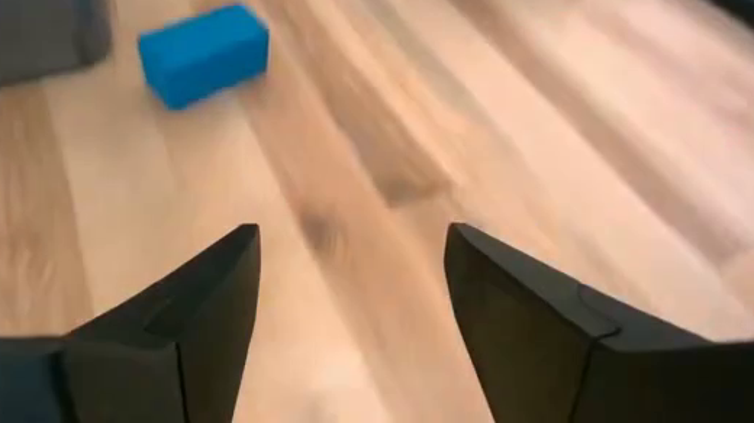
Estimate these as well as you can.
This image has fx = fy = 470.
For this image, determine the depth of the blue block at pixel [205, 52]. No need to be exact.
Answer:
It's roughly 23 cm from the lens.
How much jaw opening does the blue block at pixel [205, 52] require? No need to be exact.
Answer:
Approximately 4 cm.
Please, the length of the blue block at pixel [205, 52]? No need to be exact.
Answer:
7 cm end to end.
